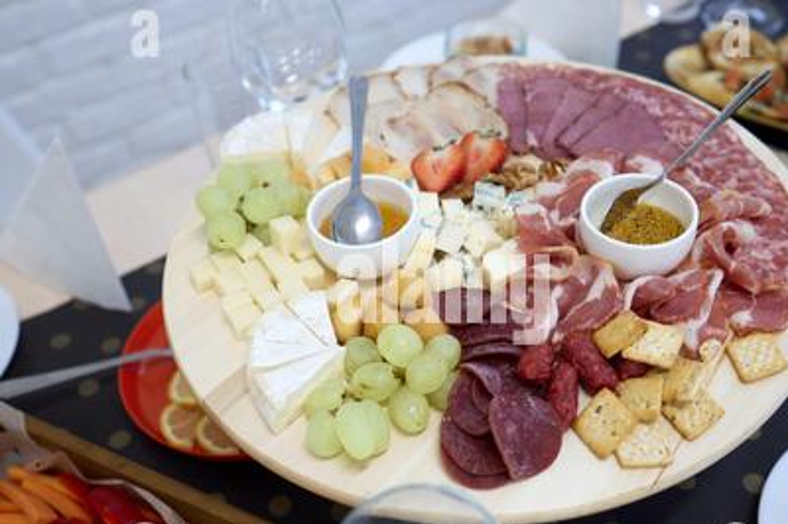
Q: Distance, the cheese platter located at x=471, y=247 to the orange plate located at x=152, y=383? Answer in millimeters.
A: 256 mm or so.
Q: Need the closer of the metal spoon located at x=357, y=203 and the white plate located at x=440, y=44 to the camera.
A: The metal spoon is closer.
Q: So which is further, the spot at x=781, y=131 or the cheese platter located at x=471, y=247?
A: The spot at x=781, y=131 is more distant.
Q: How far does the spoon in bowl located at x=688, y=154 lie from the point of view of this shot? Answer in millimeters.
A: 811 mm, roughly.
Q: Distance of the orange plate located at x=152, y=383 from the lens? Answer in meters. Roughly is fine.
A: It's 0.89 m away.
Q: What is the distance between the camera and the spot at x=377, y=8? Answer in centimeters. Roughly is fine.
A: That's 126 cm.
